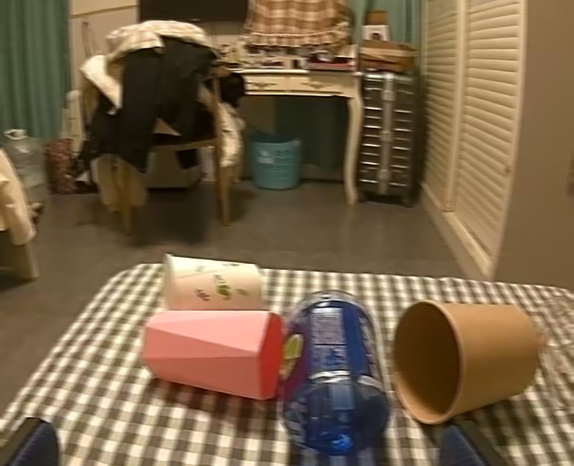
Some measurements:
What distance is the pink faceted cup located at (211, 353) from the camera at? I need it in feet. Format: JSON {"answer_ft": 1.0}
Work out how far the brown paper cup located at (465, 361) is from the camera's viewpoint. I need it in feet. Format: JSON {"answer_ft": 0.9}
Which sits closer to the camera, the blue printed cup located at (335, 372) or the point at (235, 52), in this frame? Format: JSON {"answer": "blue printed cup located at (335, 372)"}
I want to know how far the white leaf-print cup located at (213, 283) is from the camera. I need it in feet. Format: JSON {"answer_ft": 1.3}
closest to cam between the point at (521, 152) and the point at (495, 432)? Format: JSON {"answer": "point at (495, 432)"}
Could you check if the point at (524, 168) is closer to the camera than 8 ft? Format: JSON {"answer": true}
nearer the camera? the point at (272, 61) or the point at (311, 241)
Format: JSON {"answer": "point at (311, 241)"}
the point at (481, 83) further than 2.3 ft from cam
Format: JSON {"answer": true}
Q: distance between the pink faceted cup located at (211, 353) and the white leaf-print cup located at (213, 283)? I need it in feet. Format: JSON {"answer_ft": 0.3}
